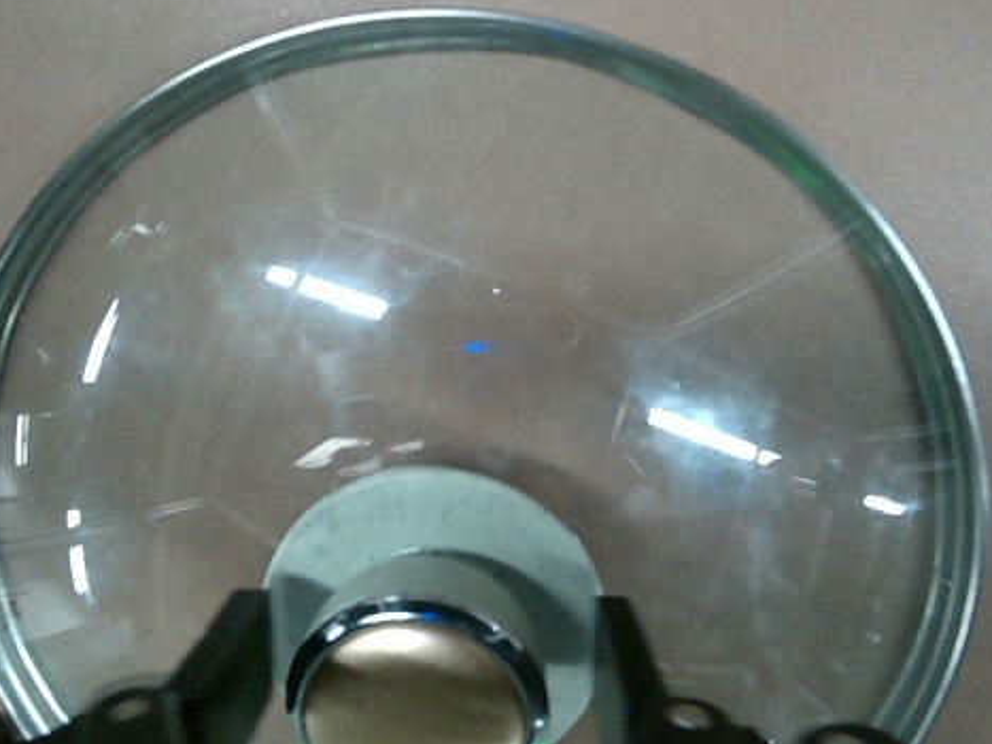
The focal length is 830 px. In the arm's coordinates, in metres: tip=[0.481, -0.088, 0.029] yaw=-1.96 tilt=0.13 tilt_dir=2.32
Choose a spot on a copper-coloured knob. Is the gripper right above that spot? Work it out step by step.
Copper-coloured knob: pixel (413, 708)
Where the gripper would land: (430, 660)
Offset right in the image ≈ 0.000 m
Offset up in the image ≈ 0.007 m (measured parallel to the ground, though from here the point appears below the landing spot)
Image right, in the arm's axes = (cos(yaw), sin(yaw)) = (cos(-1.96), sin(-1.96)) = (-0.379, -0.925)
Image up, in the arm's axes = (-sin(yaw), cos(yaw)) = (0.925, -0.379)
Move = offset right × image right + offset up × image up = 0.000 × (-0.379, -0.925) + 0.007 × (0.925, -0.379) = (0.006, -0.003) m
Goal = tip + move = (0.481, -0.088) + (0.006, -0.003) = (0.487, -0.091) m
Distance to move = √(0.006² + (-0.003)²) = 0.007 m
Lined up (within 0.02 m)? 0.007 < 0.02, so yes
